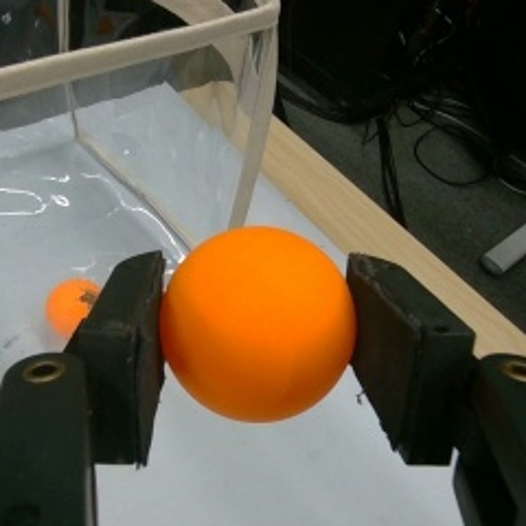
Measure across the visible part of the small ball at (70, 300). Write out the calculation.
Physical size ≈ 3.8 cm
Edge pixels: (51, 326), (87, 279)
Size in the image = √((87 − 51)² + (326 − 279)²) = 59 px
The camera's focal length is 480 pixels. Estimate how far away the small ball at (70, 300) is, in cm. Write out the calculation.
Depth = focal length × physical size ÷ size in the image = 480 × 3.8 ÷ 59 = 30.9 cm
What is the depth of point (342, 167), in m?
1.467
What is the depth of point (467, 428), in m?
0.069
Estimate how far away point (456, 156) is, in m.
1.576
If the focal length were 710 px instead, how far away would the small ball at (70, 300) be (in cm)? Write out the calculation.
Depth = focal length × physical size ÷ size in the image = 710 × 3.8 ÷ 59 = 45.7 cm
